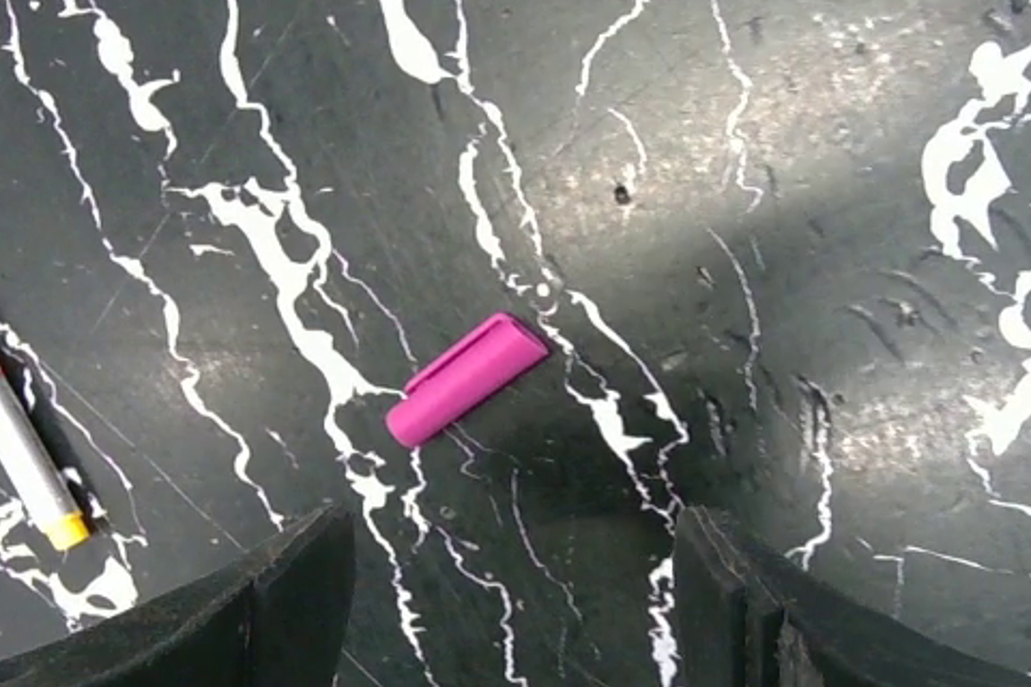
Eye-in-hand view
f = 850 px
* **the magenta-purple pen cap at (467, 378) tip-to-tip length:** 0.042 m
